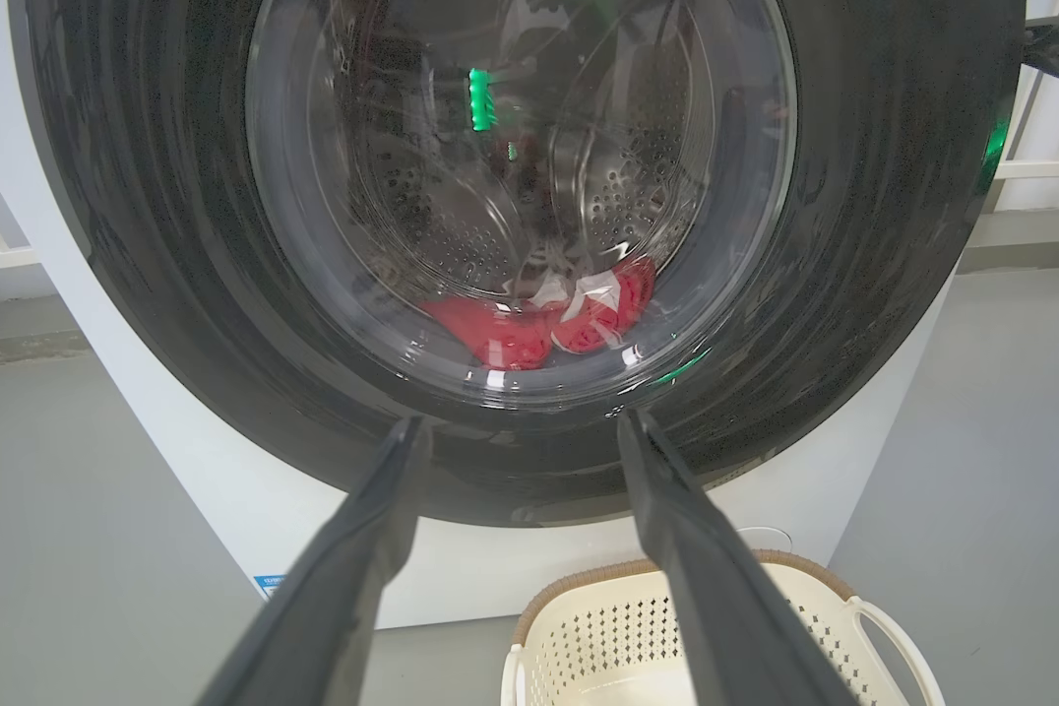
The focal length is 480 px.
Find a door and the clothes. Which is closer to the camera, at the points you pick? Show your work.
Door: pixel (893, 244), depth ≈ 25.1 cm
Clothes: pixel (520, 333), depth ≈ 36.4 cm
Comparison: 25.1 < 36.4
Closer: door
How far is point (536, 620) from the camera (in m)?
0.380
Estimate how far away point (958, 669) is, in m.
0.433
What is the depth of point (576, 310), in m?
0.363
